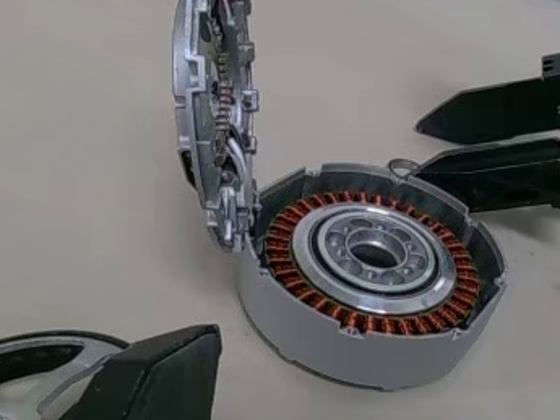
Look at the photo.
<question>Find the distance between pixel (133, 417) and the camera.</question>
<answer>Approx. 7.0 cm</answer>
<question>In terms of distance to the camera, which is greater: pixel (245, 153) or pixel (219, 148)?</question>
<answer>Pixel (245, 153)</answer>
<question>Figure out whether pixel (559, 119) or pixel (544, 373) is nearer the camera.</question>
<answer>Pixel (544, 373)</answer>
